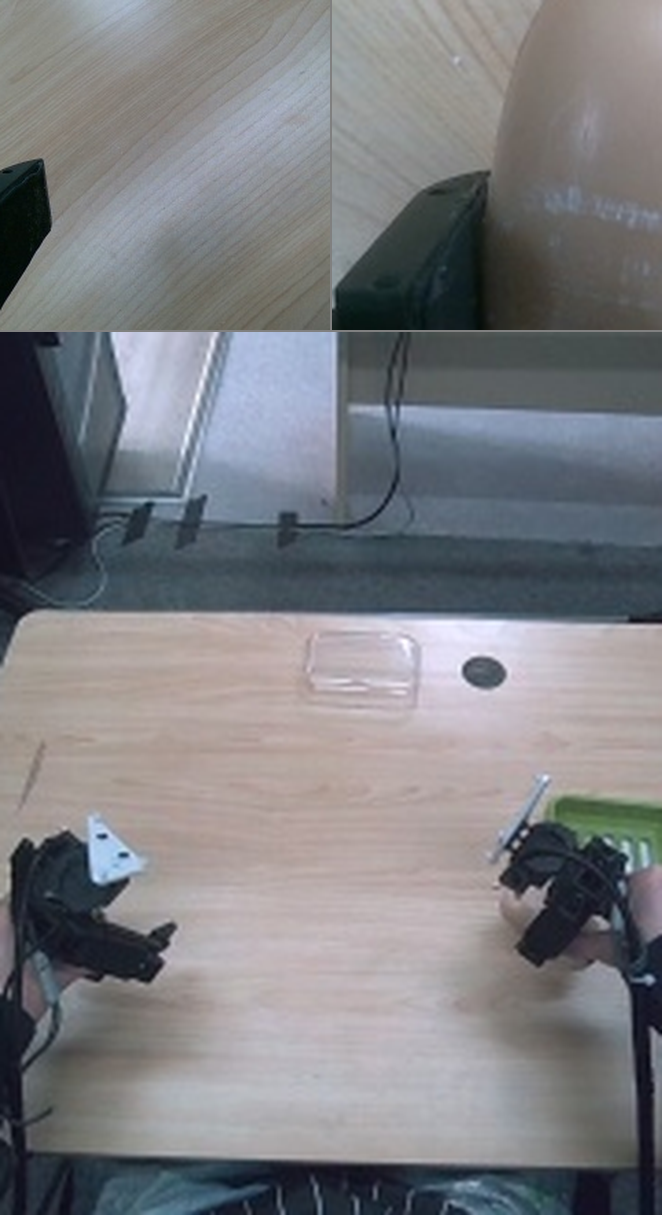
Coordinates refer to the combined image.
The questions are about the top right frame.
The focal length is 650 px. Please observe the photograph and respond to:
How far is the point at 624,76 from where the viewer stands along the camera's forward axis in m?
0.07

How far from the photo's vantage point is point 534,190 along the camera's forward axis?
0.257 ft

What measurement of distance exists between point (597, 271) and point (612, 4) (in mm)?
31

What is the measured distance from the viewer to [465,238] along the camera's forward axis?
0.08 meters

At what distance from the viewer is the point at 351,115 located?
0.14m

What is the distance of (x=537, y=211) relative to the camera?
0.256ft

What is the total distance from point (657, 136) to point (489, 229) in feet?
0.09

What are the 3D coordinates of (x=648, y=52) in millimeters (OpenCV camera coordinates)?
(17, -13, 71)

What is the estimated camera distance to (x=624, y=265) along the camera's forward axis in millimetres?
73

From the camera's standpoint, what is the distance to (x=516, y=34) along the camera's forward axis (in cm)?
13.4

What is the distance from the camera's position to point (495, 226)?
8.6 cm

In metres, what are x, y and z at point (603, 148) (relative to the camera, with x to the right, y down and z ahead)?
(0.012, -0.002, 0.073)

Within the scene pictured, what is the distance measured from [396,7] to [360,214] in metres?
0.04

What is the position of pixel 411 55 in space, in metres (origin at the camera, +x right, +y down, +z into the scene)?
(-0.016, -0.021, 0.137)

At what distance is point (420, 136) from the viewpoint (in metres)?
0.14
